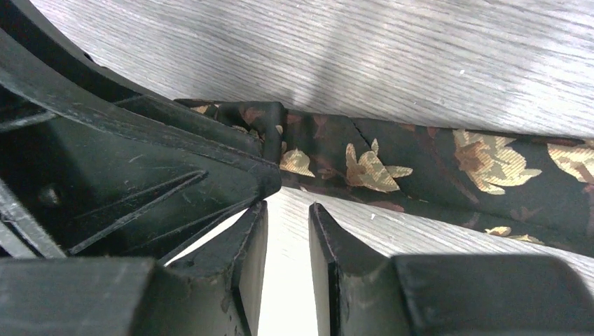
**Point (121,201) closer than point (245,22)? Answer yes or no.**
Yes

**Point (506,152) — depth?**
11.3cm

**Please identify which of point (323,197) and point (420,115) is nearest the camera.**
Point (420,115)

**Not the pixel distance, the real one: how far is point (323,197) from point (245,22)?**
9.7cm

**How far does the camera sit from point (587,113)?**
11.1cm

